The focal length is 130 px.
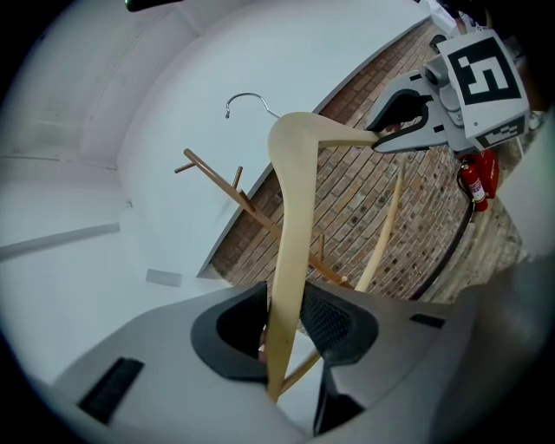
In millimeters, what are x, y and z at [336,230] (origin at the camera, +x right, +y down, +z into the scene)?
(317, 55, 682)

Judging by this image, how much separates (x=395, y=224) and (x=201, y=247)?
1.14m

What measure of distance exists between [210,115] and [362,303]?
928mm

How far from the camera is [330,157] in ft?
2.08

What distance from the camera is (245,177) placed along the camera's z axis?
58.9 cm

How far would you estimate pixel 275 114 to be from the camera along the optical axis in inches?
20.72

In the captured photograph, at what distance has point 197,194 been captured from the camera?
64.6cm

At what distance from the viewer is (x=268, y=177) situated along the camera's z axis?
71.2cm

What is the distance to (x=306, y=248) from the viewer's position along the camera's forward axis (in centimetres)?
10.2

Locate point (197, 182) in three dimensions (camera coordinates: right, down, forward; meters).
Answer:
(-0.443, -0.207, 0.637)

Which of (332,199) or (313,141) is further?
(332,199)

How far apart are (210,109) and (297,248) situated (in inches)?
35.64

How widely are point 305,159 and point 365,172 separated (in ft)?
2.28

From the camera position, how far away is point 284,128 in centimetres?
12.1

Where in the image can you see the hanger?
[293, 216]

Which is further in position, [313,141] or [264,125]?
[264,125]

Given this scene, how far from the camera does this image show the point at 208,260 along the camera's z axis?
0.76 m

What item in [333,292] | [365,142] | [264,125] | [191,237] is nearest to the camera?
[333,292]
